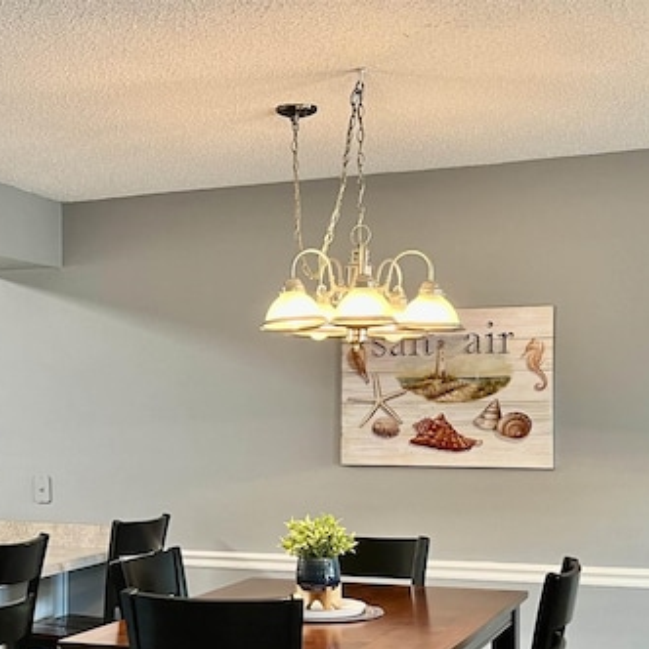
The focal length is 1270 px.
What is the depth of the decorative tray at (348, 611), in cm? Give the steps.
Opposite edges: (303, 617), (382, 610)
Physical span: about 21.5 cm
Apparent span = sqrt((382 - 303)^2 + (617 - 610)^2) = 79 px
Distance from the camera = focal length * physical span / apparent span = 1270 * 21.5 / 79 = 345.6 cm
